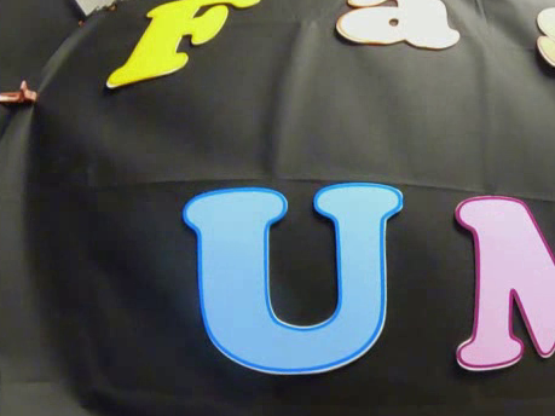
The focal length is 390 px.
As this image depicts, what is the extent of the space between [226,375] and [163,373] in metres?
0.109

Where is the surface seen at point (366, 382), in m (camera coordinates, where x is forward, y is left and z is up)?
(0.494, -0.119, -0.285)

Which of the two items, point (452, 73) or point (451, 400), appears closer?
point (451, 400)

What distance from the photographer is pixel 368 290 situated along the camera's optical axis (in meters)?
0.518

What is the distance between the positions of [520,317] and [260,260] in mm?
407

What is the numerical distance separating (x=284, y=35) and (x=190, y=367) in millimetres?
659

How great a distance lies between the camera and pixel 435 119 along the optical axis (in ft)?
1.934

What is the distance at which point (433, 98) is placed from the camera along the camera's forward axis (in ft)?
1.976

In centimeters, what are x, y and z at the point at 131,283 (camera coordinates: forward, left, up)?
(58.5, 24.1, -11.5)

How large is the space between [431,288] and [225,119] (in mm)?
451

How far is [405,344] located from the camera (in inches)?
19.52

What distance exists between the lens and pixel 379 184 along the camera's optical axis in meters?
0.564

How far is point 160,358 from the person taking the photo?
0.554 m

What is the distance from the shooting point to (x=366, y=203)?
55.7 centimetres

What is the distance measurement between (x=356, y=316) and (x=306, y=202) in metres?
0.200

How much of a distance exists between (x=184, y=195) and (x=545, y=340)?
0.627 meters

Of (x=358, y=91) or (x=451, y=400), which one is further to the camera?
(x=358, y=91)

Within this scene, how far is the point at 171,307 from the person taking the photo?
1.856 feet

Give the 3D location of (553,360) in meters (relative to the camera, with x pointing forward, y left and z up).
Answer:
(0.449, -0.429, -0.265)

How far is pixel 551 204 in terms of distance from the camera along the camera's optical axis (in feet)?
1.706
